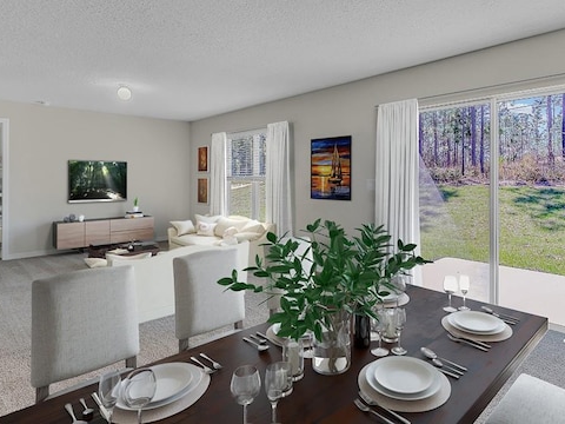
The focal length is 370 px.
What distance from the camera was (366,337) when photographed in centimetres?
153

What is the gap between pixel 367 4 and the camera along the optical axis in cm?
271

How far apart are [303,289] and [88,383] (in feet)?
3.18

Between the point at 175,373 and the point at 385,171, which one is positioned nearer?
the point at 175,373

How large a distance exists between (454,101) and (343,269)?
10.6 feet

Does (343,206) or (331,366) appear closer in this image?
(331,366)

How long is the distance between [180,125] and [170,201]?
169 cm

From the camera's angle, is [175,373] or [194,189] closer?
[175,373]

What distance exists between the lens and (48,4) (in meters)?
2.86

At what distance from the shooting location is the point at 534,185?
334 cm

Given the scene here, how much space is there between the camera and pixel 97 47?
146 inches

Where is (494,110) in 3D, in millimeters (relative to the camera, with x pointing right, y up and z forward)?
(2095, 1003, 3483)

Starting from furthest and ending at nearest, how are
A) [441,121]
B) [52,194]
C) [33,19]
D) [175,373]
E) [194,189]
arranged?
[194,189] → [52,194] → [441,121] → [33,19] → [175,373]

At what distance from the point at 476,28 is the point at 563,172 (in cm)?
151

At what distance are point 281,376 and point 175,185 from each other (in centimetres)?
758

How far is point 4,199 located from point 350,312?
7073mm

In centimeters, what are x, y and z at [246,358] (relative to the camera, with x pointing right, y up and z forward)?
(-14, -58, 145)

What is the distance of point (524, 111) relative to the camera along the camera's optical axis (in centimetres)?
335

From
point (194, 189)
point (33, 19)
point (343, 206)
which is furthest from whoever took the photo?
point (194, 189)

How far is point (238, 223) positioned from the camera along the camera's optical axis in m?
6.40

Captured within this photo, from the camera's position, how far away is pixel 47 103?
250 inches

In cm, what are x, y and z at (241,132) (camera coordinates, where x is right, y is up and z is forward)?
(-73, 145, 671)

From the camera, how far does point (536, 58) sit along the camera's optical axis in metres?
3.15
